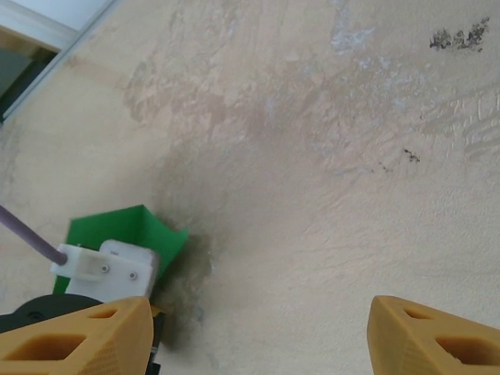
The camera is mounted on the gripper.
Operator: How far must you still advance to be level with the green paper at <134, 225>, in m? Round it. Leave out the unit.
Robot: 0.22
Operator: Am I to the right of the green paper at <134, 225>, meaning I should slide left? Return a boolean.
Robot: true
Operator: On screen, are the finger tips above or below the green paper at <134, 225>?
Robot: below
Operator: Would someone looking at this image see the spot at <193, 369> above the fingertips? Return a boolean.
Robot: false
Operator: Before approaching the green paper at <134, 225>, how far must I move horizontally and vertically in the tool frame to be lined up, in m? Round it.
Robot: 0.12 left, 0.12 down
